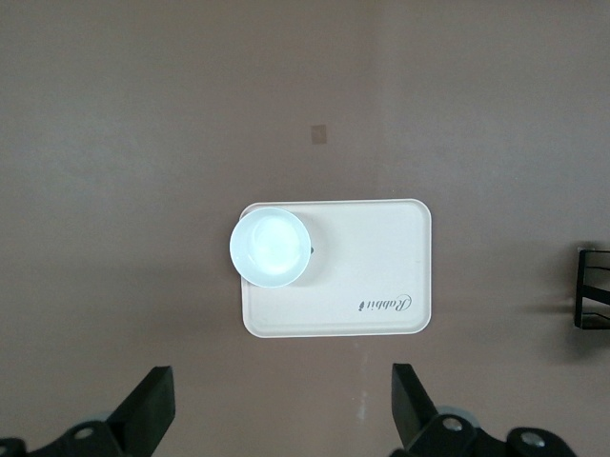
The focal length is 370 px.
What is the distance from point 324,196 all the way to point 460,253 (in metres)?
0.240

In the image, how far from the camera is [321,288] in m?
0.601

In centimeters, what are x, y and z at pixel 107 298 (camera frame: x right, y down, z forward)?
(-32.9, 10.8, 60.1)

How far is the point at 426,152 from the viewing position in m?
0.585

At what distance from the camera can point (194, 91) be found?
57.7 centimetres

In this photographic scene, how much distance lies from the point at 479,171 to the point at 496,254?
137 millimetres

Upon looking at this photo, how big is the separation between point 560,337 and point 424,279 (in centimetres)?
25.2

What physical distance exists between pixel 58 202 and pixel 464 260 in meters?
0.663

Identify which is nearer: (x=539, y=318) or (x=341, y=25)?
(x=341, y=25)

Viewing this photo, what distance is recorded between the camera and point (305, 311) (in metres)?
0.603

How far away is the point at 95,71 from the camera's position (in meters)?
0.574

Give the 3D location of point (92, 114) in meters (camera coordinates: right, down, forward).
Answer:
(-0.340, -0.187, 0.579)

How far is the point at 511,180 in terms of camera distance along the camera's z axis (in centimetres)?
58.9

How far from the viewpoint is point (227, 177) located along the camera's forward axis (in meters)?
0.587

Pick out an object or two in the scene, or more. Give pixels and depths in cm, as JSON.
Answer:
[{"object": "table", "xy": [280, 407], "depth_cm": 61.5}]

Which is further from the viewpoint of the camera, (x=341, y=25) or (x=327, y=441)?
(x=327, y=441)

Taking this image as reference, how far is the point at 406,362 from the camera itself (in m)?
0.611
